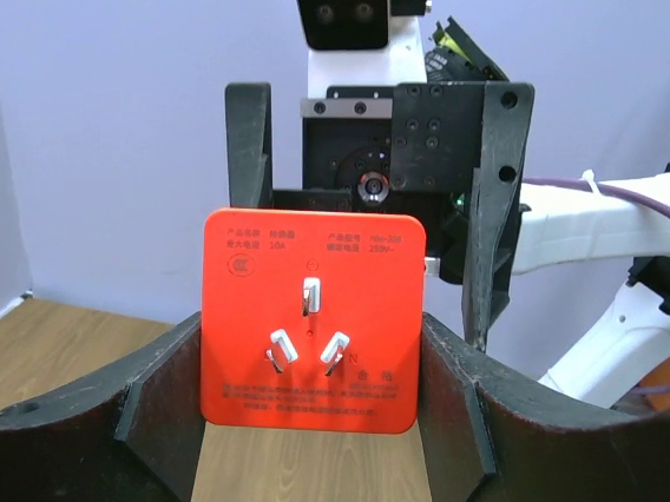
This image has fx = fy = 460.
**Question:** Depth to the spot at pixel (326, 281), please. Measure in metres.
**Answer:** The spot at pixel (326, 281) sits about 0.125m away.

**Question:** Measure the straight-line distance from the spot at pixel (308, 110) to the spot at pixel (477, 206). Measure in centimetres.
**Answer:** Straight line: 9.9cm.

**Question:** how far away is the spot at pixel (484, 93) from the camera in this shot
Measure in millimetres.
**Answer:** Its depth is about 208mm.

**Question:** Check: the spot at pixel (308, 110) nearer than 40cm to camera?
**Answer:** Yes.

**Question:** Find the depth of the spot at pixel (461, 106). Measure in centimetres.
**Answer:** The spot at pixel (461, 106) sits about 21.4cm away.

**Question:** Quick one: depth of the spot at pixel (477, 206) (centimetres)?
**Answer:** Depth: 19.0cm.

